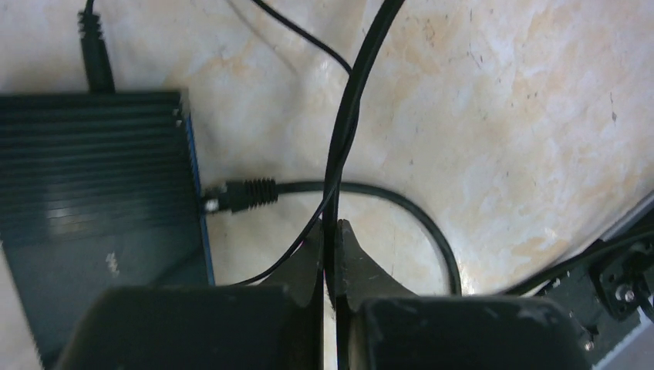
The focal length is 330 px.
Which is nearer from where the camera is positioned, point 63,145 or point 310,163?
point 63,145

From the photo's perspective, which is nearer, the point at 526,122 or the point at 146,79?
the point at 146,79

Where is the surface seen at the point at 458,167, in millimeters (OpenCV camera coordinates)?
(75, -10, 198)

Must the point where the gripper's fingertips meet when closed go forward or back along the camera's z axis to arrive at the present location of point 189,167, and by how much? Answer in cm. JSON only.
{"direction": "back", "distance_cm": 2.3}

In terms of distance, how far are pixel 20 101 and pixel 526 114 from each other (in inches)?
9.42

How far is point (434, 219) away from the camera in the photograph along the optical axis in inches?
7.99

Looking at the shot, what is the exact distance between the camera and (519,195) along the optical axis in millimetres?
219

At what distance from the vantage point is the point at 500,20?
0.180 metres

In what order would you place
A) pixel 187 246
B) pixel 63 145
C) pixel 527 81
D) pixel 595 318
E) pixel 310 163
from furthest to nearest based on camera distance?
pixel 595 318 > pixel 527 81 > pixel 310 163 > pixel 187 246 > pixel 63 145

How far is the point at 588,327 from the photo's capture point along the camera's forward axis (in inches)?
10.77

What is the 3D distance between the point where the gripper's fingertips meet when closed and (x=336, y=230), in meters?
0.023

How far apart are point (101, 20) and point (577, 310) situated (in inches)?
14.20

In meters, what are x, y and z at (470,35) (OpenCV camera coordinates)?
(0.073, -0.080, 0.176)

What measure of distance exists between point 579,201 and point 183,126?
26.5 centimetres

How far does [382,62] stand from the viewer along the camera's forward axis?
16.6cm

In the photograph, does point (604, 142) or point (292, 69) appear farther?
point (604, 142)

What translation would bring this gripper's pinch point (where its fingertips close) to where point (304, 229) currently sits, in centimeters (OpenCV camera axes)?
(-1.5, 0.4, 2.6)

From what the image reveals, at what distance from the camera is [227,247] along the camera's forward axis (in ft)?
0.546

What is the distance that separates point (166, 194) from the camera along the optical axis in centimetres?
12.6

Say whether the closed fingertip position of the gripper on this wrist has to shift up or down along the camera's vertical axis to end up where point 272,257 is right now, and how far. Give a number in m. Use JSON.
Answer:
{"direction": "down", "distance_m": 0.019}

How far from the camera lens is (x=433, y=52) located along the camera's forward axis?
0.173 metres

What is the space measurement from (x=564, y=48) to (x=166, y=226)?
0.777 feet

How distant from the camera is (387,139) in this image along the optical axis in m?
0.178

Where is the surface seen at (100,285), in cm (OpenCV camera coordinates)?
(-8.9, 3.9, 12.7)

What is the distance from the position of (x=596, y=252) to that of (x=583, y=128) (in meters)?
0.103

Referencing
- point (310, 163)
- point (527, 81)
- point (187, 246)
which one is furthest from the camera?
point (527, 81)

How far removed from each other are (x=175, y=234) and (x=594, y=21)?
0.852 ft
